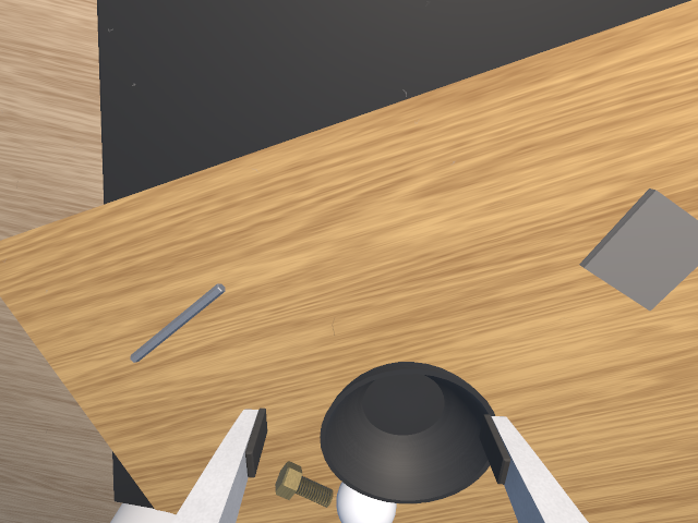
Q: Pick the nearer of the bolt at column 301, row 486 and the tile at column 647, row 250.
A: the tile
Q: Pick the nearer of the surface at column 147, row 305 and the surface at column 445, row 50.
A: the surface at column 445, row 50
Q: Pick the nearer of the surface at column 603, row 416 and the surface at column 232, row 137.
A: the surface at column 232, row 137
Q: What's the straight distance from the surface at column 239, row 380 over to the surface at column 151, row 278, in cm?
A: 8.4cm
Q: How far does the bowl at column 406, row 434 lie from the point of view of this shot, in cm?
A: 24.2cm
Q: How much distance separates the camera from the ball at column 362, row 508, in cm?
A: 22.6cm
